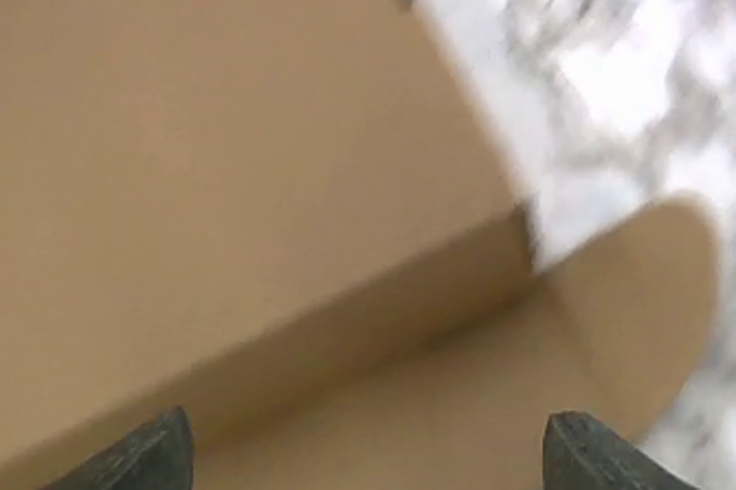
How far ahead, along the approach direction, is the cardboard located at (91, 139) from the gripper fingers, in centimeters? 10.0
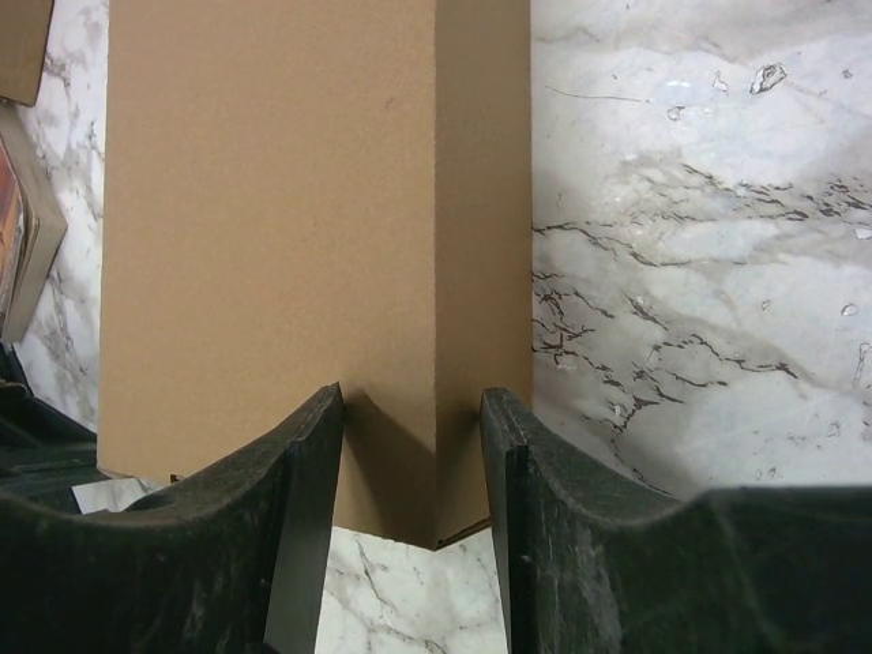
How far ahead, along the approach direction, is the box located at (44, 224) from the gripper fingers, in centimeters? 24.5
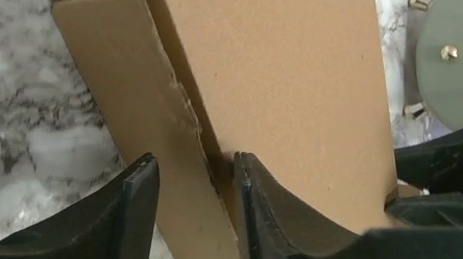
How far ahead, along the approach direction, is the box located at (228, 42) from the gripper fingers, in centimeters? 3.1
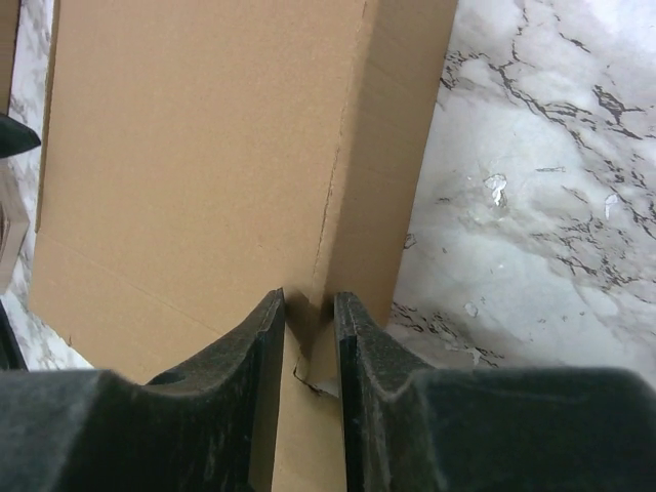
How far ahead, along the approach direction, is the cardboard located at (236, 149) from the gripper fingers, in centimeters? 6.0
